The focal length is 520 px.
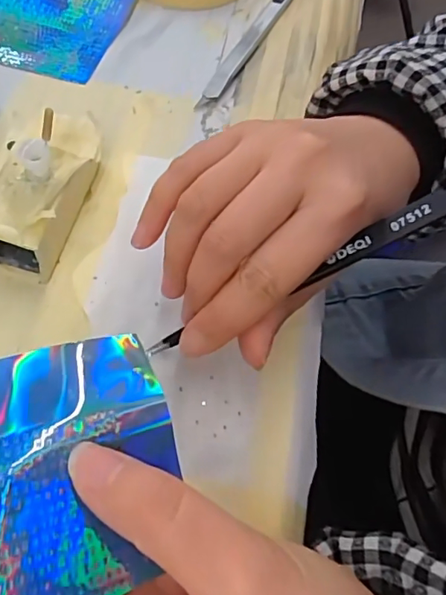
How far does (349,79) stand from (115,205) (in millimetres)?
134

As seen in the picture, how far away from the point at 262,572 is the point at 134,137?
22.8 cm

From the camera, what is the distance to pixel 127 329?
24.0 cm

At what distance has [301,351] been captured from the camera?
0.25m

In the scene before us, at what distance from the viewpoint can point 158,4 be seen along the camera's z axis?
1.127ft

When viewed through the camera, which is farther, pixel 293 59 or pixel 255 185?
pixel 293 59

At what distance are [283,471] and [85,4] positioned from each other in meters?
0.31

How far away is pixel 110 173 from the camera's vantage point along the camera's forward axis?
10.89 inches

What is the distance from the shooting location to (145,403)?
0.17m

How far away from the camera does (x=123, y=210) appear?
10.50 inches

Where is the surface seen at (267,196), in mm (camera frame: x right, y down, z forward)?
(15, -38, 194)

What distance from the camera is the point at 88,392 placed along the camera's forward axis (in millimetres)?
168

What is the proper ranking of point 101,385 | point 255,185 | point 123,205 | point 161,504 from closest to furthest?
point 161,504 < point 101,385 < point 255,185 < point 123,205

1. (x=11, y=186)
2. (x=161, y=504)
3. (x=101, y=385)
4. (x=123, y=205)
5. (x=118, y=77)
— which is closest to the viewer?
(x=161, y=504)

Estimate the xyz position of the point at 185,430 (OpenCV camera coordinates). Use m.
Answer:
(-0.018, 0.055, 0.225)

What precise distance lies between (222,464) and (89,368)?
0.256 feet

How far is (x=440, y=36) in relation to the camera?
29.3 centimetres

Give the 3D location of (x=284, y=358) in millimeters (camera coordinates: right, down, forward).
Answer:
(25, 26, 244)

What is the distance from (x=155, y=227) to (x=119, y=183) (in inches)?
2.83

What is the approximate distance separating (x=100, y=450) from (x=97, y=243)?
0.13 m

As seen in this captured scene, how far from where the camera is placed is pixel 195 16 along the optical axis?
1.123 feet

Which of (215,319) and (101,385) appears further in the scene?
(215,319)

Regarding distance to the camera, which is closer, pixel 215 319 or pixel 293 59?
pixel 215 319
